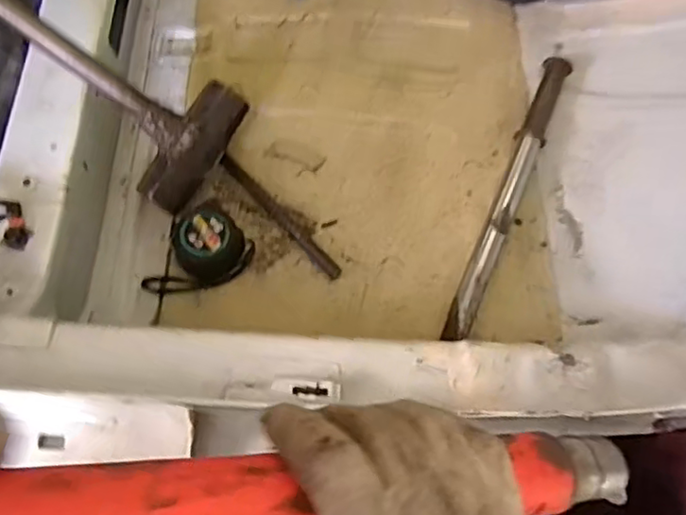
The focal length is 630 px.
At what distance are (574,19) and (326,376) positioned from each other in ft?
1.63

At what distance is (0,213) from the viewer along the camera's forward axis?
1.719 feet

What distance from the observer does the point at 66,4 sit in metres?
0.62

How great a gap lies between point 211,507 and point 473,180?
46.5 centimetres

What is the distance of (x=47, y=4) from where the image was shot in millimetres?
618

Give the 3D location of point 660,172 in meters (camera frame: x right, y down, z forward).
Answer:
(0.285, -0.079, 0.620)

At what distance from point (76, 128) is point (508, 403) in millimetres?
433

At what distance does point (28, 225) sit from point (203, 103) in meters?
0.20

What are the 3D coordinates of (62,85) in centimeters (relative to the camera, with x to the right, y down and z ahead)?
(-28.0, -17.2, 59.0)

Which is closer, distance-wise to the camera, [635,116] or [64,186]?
[64,186]

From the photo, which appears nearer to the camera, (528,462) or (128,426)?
(528,462)

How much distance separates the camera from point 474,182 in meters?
0.63

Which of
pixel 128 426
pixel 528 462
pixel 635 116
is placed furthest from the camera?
pixel 635 116

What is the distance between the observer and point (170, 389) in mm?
440

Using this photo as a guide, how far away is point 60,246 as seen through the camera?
52.3cm

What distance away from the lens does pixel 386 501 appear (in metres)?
0.25

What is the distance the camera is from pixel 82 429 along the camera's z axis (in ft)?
1.42

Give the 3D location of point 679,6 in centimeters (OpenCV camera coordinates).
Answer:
(33.7, -25.7, 68.2)

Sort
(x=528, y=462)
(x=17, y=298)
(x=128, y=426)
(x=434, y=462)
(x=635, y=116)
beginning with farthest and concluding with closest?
(x=635, y=116) → (x=17, y=298) → (x=128, y=426) → (x=528, y=462) → (x=434, y=462)

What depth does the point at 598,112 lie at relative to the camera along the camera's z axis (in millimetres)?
662

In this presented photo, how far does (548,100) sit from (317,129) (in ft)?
0.75

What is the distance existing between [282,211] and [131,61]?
0.25 m
